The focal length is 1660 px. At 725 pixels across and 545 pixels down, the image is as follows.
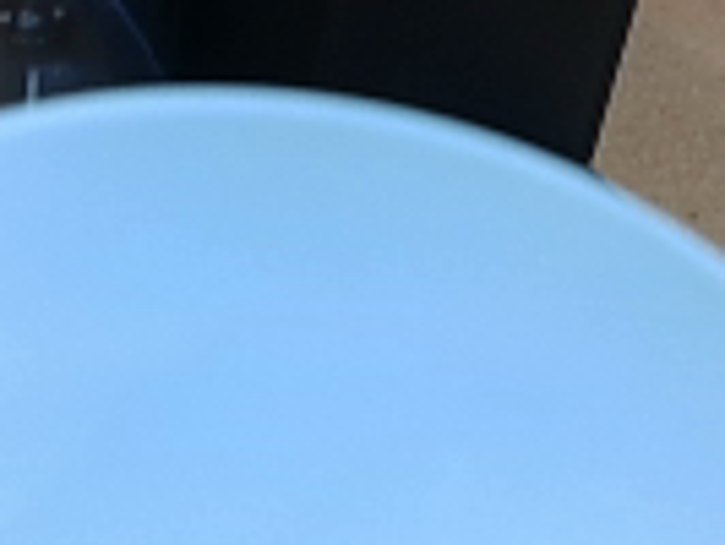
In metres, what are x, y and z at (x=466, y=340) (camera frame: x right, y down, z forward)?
(0.008, 0.005, 0.129)

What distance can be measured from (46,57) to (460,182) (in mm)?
426

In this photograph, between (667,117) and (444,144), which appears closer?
(444,144)

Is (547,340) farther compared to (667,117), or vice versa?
(667,117)

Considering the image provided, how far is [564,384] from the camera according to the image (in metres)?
0.126

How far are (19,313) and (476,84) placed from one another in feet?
1.343

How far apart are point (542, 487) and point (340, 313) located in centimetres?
2.1

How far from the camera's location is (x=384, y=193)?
0.124m

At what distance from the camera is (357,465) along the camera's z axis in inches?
5.47

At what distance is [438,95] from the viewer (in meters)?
0.518

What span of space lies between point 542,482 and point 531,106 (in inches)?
16.42

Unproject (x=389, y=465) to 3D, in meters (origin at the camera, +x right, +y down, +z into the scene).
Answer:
(0.002, 0.016, 0.138)

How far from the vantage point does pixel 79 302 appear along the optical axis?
124 millimetres

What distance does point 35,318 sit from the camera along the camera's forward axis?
123 mm

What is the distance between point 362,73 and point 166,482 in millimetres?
367

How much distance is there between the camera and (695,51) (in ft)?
2.406

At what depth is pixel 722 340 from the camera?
0.114 metres

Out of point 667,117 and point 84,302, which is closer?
point 84,302

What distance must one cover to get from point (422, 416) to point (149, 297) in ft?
0.079

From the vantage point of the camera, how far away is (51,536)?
5.43 inches

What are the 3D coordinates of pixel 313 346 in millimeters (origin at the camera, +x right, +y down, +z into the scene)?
(-4, 6, 133)
